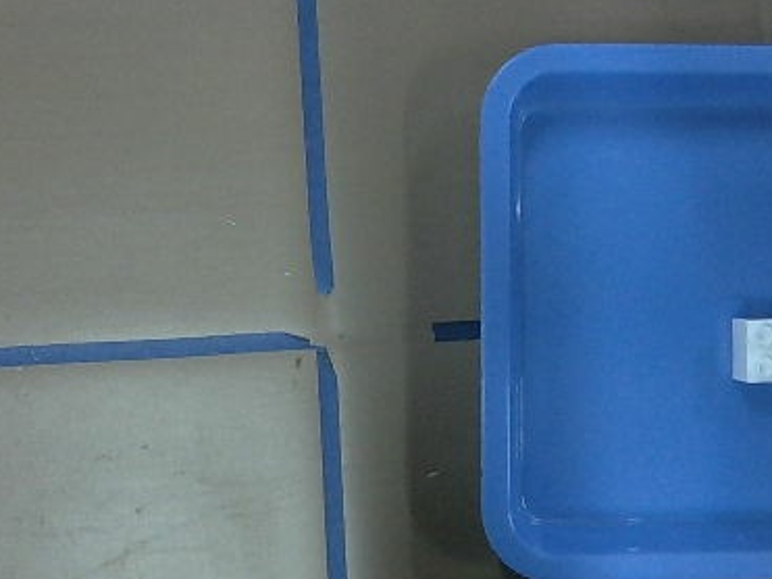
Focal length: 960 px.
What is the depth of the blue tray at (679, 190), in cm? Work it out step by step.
Actual size: about 26.4 cm
Edges: (765, 46), (765, 577)
Size in the image = 577 - 46 = 531 px
Depth = focal length * actual size / size in the image = 960 * 26.4 / 531 = 47.7 cm
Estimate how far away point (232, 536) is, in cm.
50.2
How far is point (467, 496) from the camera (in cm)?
50.6
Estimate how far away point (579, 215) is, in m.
0.505
